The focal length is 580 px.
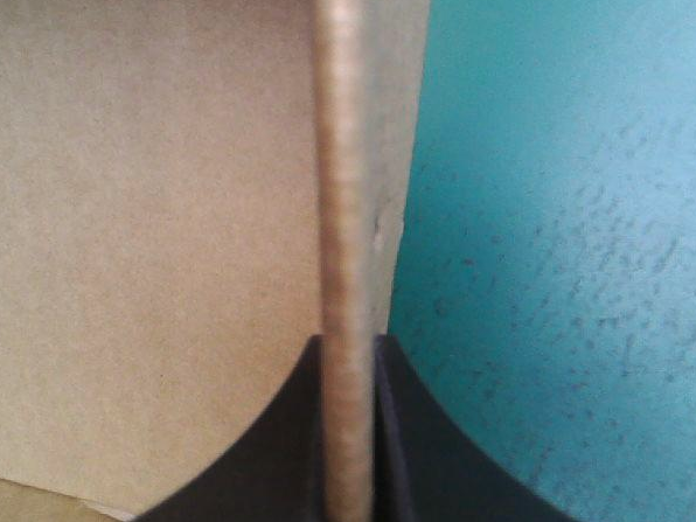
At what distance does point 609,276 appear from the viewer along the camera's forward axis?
0.793 feet

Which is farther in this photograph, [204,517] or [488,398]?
[488,398]

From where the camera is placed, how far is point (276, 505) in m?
0.07

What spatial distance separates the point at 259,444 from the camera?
0.08 meters

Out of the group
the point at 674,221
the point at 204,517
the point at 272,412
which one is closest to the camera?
the point at 204,517

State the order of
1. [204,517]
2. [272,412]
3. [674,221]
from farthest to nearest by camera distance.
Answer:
1. [674,221]
2. [272,412]
3. [204,517]

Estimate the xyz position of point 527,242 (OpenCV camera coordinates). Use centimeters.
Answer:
(7.9, -0.8, 25.7)

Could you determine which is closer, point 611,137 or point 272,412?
point 272,412

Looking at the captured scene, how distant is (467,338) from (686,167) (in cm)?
11.4

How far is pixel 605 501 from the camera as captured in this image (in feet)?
0.76

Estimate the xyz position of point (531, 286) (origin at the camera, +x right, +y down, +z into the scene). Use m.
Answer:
(0.080, 0.011, 0.253)

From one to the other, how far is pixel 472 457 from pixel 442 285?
19.4 centimetres

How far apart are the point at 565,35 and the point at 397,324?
0.506 ft

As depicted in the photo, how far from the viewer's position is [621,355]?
0.24 m

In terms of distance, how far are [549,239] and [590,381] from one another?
6.0 cm

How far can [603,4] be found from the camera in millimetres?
257

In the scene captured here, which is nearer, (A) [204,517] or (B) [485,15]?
(A) [204,517]

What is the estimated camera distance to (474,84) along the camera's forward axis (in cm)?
27.7

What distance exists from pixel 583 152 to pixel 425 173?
0.07 meters

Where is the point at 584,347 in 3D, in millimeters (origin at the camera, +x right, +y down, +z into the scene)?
(97, 35, 242)

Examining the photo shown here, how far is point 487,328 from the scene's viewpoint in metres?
0.26

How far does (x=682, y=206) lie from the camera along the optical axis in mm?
234

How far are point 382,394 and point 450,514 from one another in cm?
3.2
